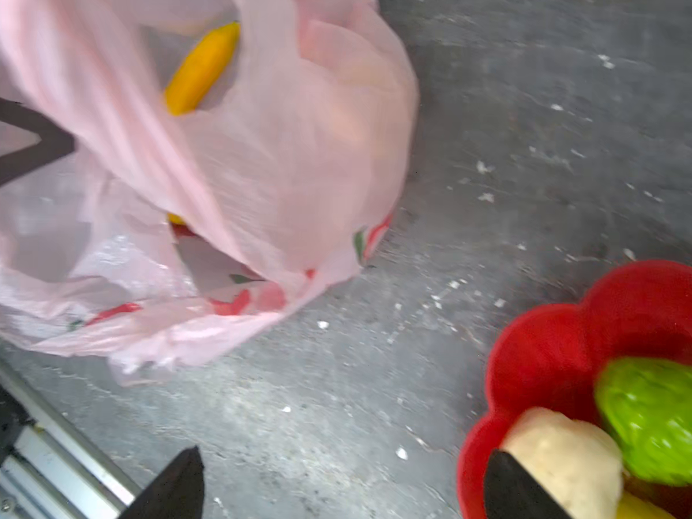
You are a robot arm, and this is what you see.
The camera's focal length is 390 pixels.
**If this image were projected onto a see-through screen, is the cream ball located at x=564, y=458 on the left or right for viewers behind the screen?
[A] left [B] right**
[A]

**If I tell a helper to swap the yellow banana located at x=204, y=68 with the cream ball located at x=564, y=458, in which direction would they carry the cream ball located at x=564, y=458 across the image, right or left?
[A] right [B] left**
[B]

**With pixel x increasing to the right, is the yellow banana located at x=204, y=68's x-coordinate minus the image centre's x negative or positive?
[A] positive [B] negative**
[B]

**Suppose the red flower-shaped dish located at x=657, y=296 gets nudged to the left in the picture; would it end up more centred?
[A] yes [B] no**
[A]

